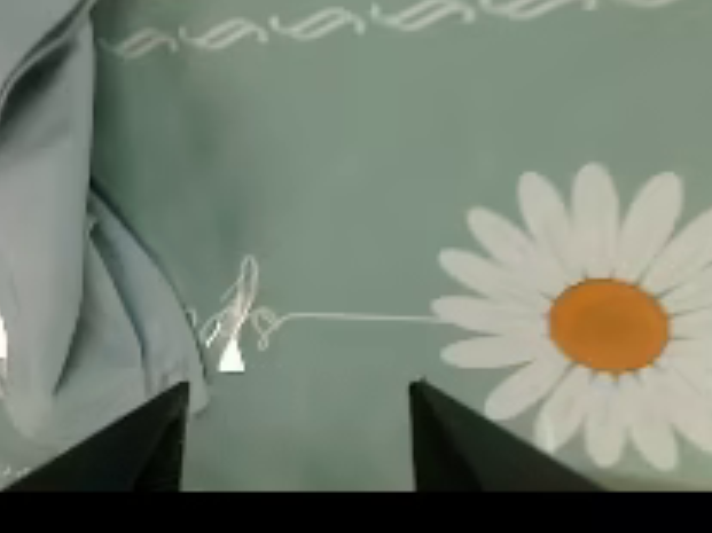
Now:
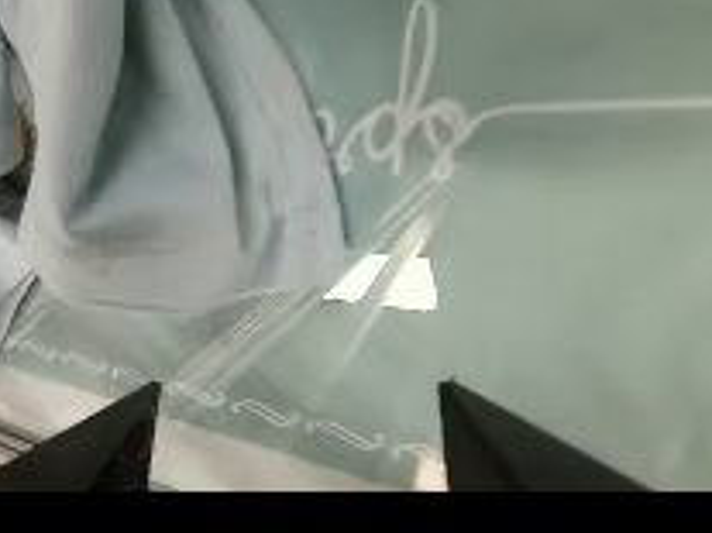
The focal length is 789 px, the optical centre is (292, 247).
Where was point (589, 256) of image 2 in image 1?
[347, 388]
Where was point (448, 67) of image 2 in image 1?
[264, 291]
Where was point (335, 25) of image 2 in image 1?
[198, 265]
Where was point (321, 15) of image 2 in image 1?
[189, 259]
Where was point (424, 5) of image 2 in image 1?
[250, 259]
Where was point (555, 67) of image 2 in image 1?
[320, 294]
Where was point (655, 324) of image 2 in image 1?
[384, 423]
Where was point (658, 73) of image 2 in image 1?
[369, 301]
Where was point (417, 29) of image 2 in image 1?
[246, 271]
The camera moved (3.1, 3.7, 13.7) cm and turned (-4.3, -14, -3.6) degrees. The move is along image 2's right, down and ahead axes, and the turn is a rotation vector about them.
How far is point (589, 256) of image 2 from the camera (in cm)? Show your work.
Match in image 1: (347, 388)
Lens distortion: small
Corrected for the turn = (347, 388) rotated by (4.3, 14, 3.6) degrees = (539, 342)
Parallax in y = 342 - 256 = 86 px
Pixels from centre = 342 - 247 = 95 px
Depth = (focal length * move down - pixels from centre * move ahead) / parallax = (789 * 3.7 - 95 * 13.7) / 86 = (2919.3 - 1301.5) / 86 = 1617.8 / 86 = 18.8 cm
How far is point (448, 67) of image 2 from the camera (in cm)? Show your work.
Match in image 1: (264, 291)
Lens distortion: small
Corrected for the turn = (264, 291) rotated by (4.3, 14, 3.6) degrees = (458, 236)
Parallax in y = 236 - 67 = 169 px
Pixels from centre = 236 - 247 = -11 px
Depth = (focal length * move down - pixels from centre * move ahead) / parallax = (789 * 3.7 - (-11) * 13.7) / 169 = (2919.3 - (-150.7)) / 169 = 3070 / 169 = 18.2 cm
